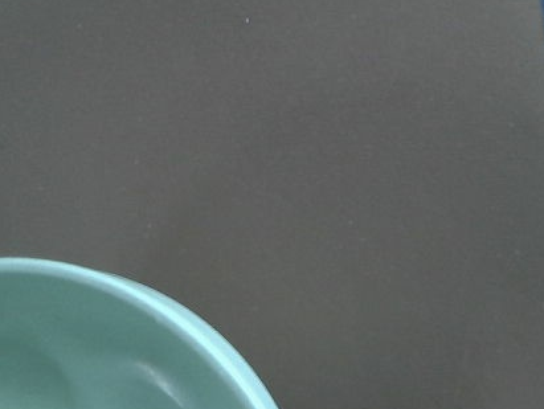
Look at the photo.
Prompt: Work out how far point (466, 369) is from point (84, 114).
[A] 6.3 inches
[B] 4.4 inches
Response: [A] 6.3 inches

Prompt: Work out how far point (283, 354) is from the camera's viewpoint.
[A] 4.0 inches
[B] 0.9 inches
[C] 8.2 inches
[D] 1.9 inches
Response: [C] 8.2 inches

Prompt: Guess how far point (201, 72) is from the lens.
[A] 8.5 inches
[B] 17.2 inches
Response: [A] 8.5 inches

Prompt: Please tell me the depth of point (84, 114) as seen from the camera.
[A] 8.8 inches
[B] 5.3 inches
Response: [A] 8.8 inches

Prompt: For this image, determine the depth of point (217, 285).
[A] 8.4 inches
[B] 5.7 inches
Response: [A] 8.4 inches

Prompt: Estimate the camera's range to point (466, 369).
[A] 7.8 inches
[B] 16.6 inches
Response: [A] 7.8 inches

